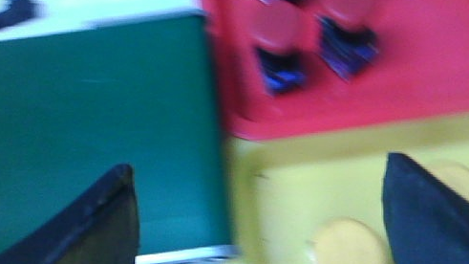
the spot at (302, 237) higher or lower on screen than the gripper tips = lower
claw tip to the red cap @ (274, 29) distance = 19.6 cm
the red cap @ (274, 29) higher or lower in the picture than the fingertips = higher
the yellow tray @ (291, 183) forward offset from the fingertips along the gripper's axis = 18.8 cm
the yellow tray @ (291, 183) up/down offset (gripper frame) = down: 12.5 cm
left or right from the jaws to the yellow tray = right
